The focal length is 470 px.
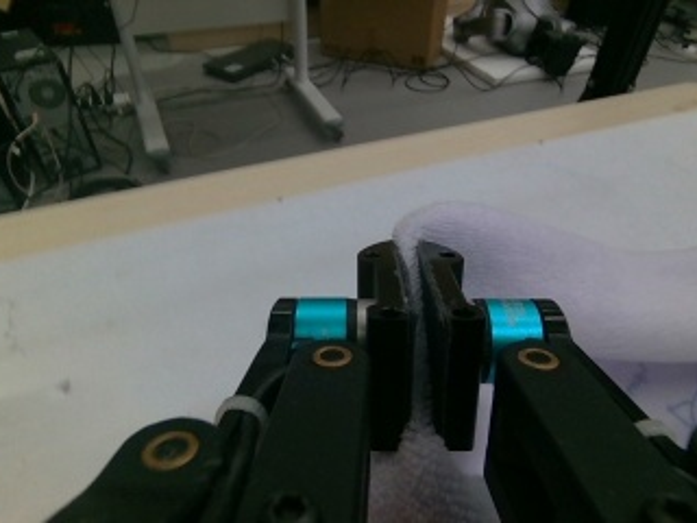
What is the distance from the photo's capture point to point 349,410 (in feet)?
0.198

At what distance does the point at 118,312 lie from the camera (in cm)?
22.1

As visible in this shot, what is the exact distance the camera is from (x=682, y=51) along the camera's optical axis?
2378mm

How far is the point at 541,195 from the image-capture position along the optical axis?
0.298 metres

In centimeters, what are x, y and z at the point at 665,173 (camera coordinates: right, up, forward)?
(22.1, 6.1, 32.2)

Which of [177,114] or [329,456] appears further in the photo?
[177,114]

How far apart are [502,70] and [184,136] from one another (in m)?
1.379

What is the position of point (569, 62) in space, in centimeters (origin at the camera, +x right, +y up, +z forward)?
(96.4, 87.0, 202.7)

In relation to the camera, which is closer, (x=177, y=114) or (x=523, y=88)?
(x=177, y=114)

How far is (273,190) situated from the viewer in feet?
1.023

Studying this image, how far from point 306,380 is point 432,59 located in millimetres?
2286

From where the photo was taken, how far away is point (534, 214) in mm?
283

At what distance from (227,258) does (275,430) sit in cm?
20.1

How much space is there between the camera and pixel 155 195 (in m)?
0.310

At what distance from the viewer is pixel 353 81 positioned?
6.607ft

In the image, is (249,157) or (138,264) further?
(249,157)

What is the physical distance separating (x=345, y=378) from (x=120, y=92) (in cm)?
206.7
